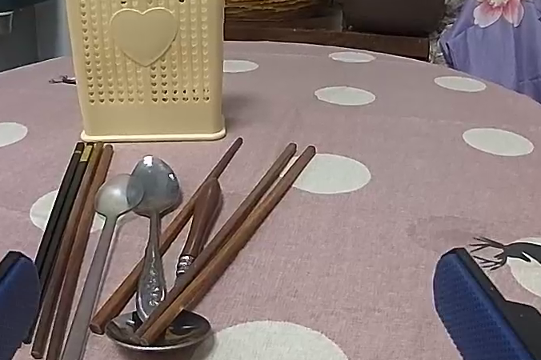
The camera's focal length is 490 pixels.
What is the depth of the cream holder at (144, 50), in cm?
43.1
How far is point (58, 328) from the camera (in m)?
0.22
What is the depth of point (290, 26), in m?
1.01
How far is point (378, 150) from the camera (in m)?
0.42
